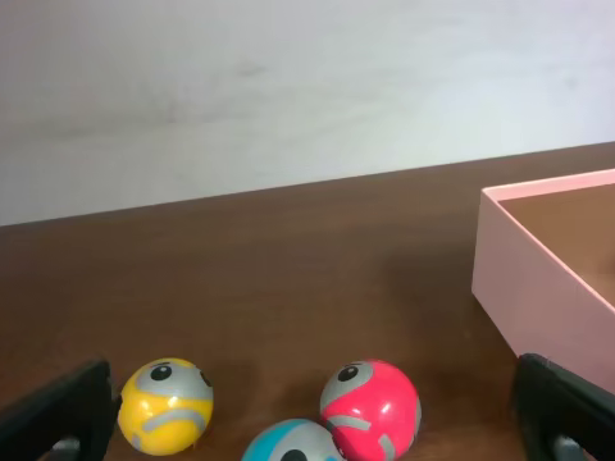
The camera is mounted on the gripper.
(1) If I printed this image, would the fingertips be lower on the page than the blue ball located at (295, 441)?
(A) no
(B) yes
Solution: A
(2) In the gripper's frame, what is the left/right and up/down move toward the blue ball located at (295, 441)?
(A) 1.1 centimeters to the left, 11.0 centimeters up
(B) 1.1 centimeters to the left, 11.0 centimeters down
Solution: B
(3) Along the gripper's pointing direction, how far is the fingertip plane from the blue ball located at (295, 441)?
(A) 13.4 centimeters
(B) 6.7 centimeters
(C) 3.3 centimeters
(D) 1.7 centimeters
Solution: B
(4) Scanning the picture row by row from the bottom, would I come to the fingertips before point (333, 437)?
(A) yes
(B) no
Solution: B
